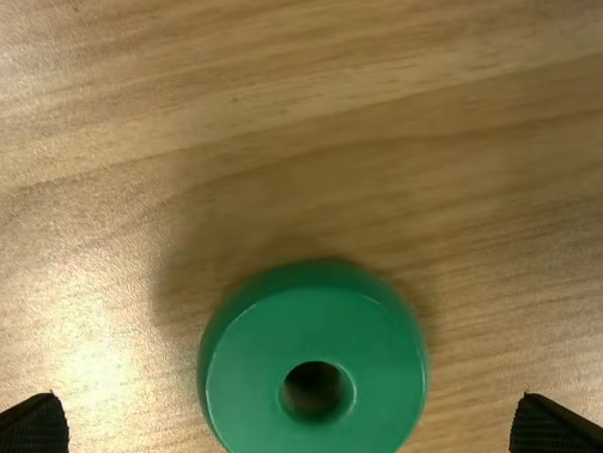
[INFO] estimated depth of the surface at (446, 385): 13 centimetres
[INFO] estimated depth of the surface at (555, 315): 13 centimetres
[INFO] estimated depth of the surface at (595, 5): 12 centimetres
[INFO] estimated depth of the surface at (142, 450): 13 centimetres
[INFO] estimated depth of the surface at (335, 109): 12 centimetres
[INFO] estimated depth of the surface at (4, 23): 11 centimetres
